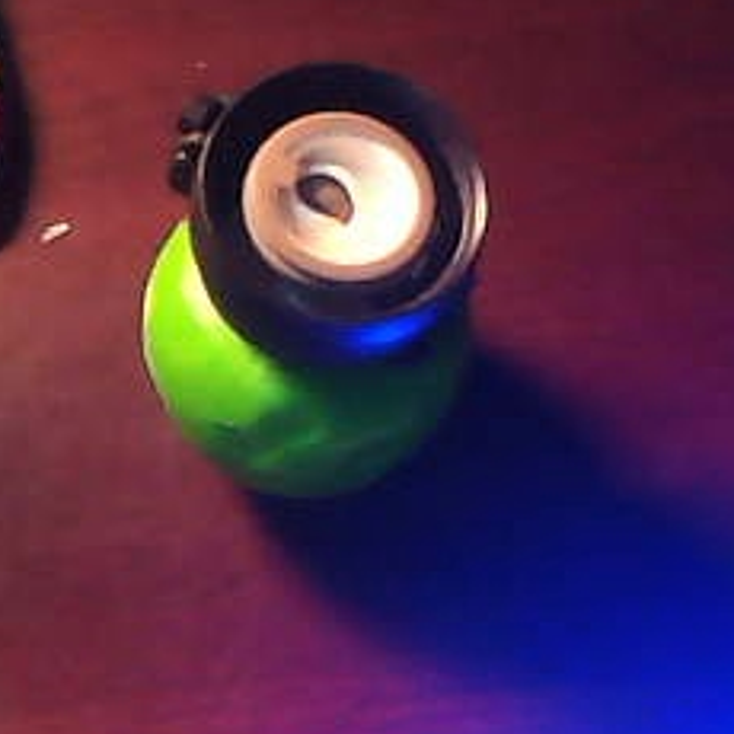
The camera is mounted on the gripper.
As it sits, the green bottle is 0.117 meters tall.
